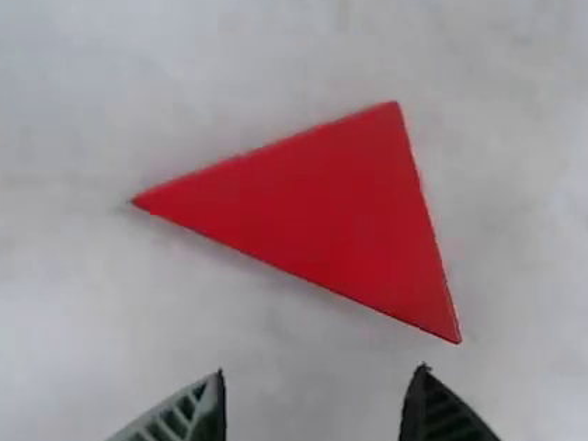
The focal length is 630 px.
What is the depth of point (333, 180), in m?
0.156
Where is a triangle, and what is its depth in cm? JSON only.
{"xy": [320, 218], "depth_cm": 15.8}
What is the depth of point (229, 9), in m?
0.150
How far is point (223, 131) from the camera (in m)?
0.158
